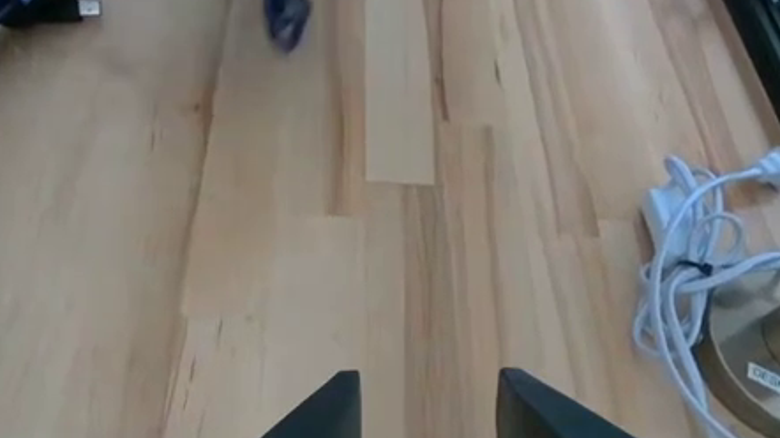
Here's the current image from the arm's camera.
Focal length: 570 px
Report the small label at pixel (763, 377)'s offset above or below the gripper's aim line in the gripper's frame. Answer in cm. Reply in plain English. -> Shift 8 centimeters down.
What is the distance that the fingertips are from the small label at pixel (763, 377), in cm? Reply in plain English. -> 25 centimeters.
